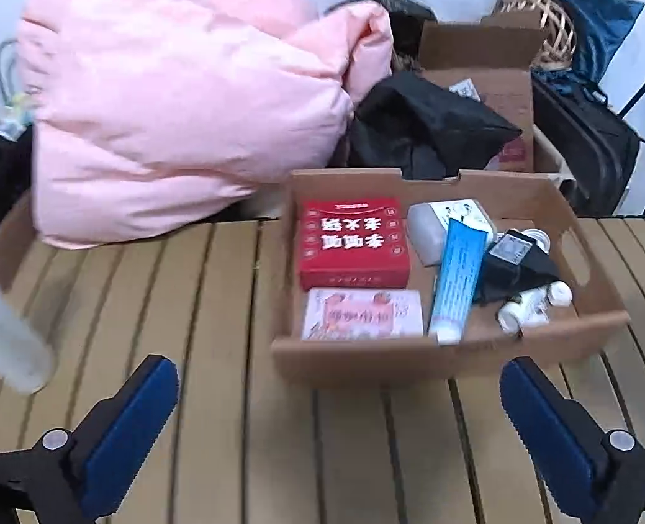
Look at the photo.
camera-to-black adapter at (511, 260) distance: 32.6 centimeters
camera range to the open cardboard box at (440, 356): 26.3 centimeters
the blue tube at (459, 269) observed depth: 32.1 centimeters
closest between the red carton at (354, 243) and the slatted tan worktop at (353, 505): The slatted tan worktop
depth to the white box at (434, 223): 35.9 centimeters
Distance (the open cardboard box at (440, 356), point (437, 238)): 12.8 centimeters
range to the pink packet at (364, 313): 32.6 centimeters
